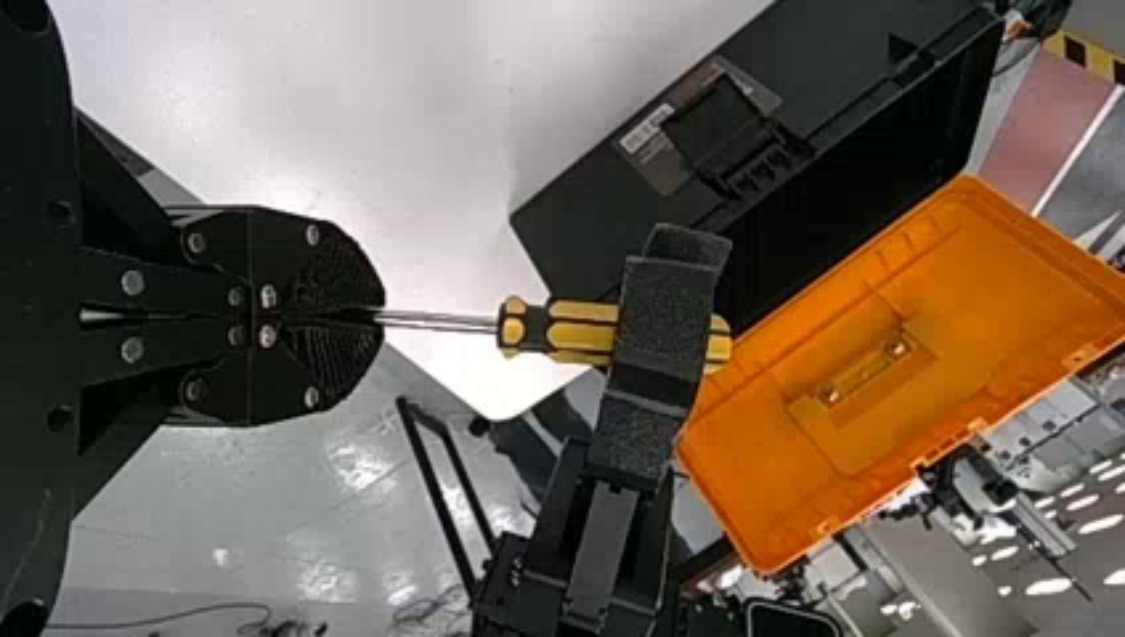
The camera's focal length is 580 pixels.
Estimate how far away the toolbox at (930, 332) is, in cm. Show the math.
Real size ≈ 36.1 cm
Edges: (701, 487), (1067, 241)
Apparent size = √((1067 - 701)² + (487 - 241)²) = 441 px
Depth = focal length × real size / apparent size = 580 × 36.1 / 441 = 47.5 cm
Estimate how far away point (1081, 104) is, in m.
2.92
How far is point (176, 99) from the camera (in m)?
0.31
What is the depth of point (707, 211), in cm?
39.1
